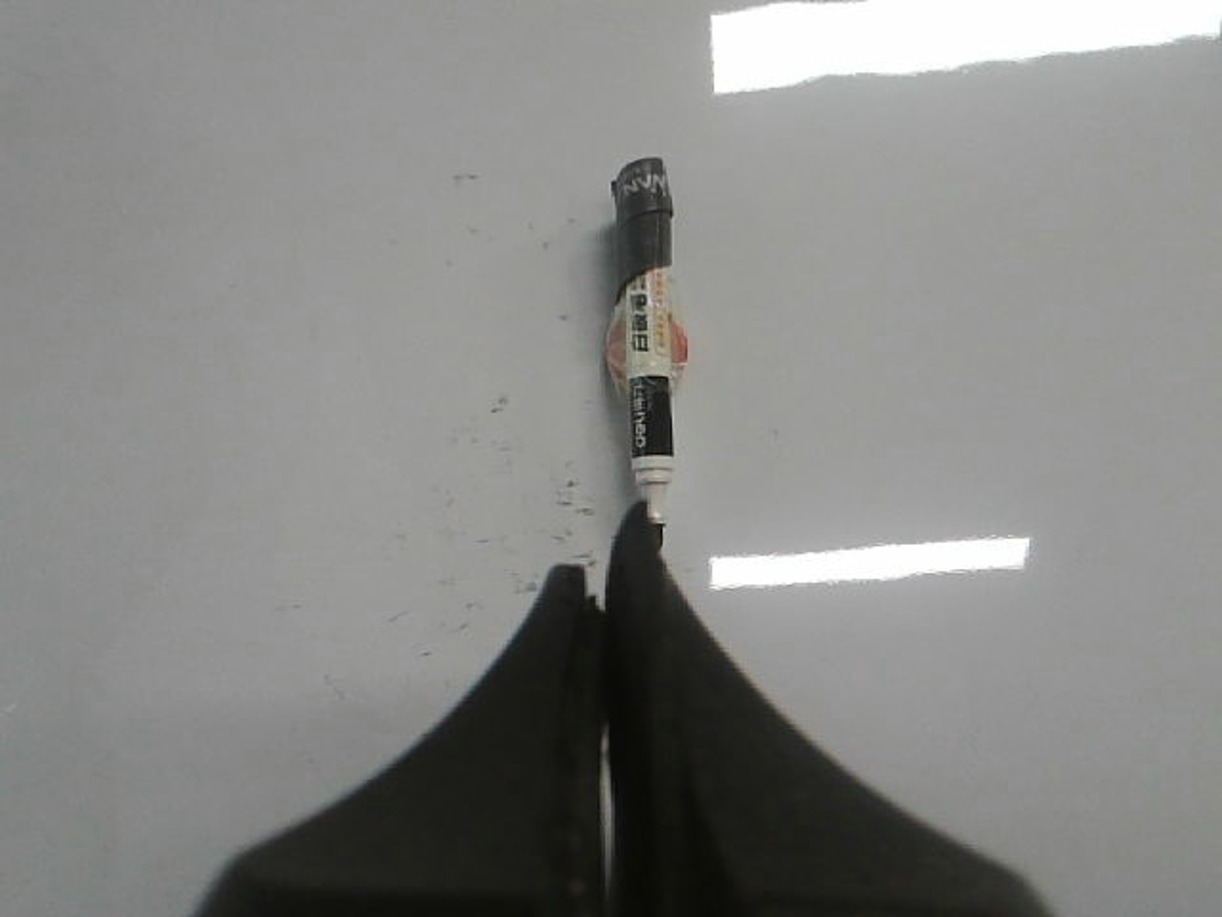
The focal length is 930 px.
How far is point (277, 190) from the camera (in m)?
0.37
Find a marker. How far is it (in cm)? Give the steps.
Location: (652, 342)
Edge pixels: (646, 159), (646, 503)
Size in the image = 503 - 159 = 344 px
True size ≈ 12.2 cm
Depth = focal length · true size / size in the image = 930 · 12.2 / 344 = 33.0 cm
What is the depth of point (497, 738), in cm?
7.9
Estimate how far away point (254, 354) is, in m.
0.35
